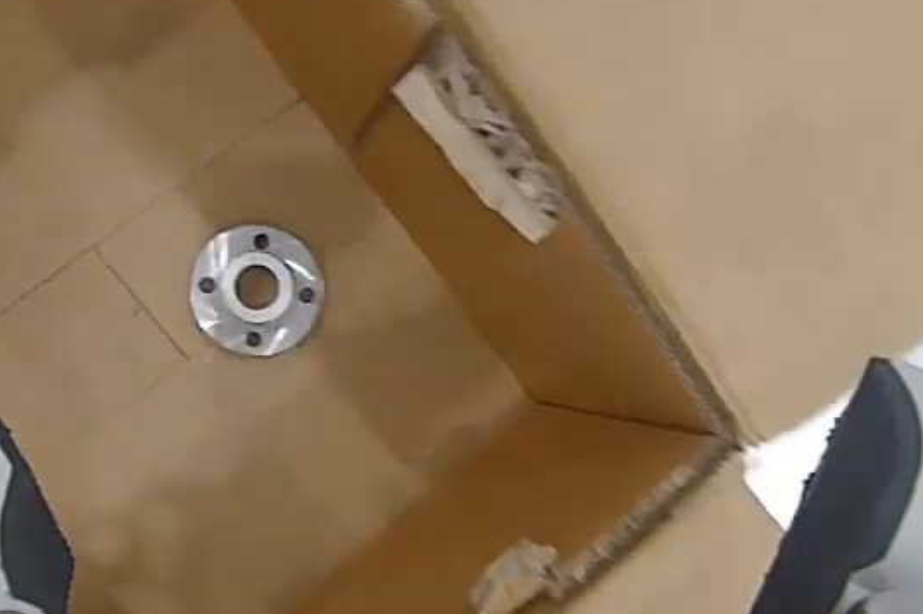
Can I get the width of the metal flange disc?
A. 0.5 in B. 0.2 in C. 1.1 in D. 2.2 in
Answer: D
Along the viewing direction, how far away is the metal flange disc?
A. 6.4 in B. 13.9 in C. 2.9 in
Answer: B
